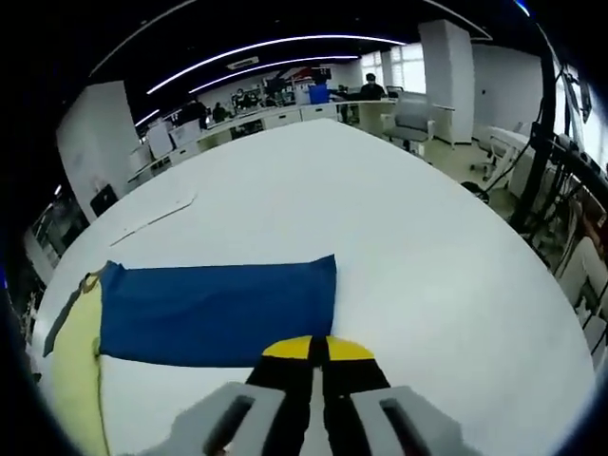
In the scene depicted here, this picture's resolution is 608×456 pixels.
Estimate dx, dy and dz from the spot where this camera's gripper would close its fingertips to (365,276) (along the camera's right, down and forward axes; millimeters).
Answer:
(27, -29, 18)

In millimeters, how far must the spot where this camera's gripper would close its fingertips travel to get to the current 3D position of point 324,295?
22

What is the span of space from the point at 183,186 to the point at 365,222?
0.492 metres

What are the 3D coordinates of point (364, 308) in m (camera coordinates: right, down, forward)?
(0.034, 0.045, 0.129)

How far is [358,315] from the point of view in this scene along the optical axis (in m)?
0.126

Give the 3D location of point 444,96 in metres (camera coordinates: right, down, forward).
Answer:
(1.999, -2.244, 1.983)

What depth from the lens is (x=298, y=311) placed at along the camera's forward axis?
0.136 meters

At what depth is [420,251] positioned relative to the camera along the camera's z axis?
0.151 meters

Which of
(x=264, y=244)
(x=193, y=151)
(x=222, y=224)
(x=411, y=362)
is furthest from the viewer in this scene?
(x=193, y=151)

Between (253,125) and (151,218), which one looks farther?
(253,125)

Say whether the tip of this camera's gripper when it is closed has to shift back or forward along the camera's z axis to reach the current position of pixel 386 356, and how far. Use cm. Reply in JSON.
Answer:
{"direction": "back", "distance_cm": 2.4}

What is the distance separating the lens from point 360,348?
0.297 feet

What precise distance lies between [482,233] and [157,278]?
0.361 m

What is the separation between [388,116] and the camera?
1.933 meters

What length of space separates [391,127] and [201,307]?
257.7cm

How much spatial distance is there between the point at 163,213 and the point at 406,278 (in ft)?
1.525

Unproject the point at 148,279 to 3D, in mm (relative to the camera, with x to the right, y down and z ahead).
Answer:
(-205, 47, 184)

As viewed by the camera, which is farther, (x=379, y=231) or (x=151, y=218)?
(x=151, y=218)

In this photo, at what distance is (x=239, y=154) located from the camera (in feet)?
1.657

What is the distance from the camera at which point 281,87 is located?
170.45 inches

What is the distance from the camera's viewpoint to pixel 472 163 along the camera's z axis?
2.036 m

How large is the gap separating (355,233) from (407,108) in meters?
2.448

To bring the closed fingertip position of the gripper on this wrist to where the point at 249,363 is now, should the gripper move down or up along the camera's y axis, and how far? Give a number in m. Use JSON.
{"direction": "down", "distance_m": 0.026}

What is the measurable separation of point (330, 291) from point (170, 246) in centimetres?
25.9

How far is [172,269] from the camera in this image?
0.632 feet

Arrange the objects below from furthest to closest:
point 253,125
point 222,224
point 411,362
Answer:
point 253,125, point 222,224, point 411,362

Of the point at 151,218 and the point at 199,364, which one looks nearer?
the point at 199,364
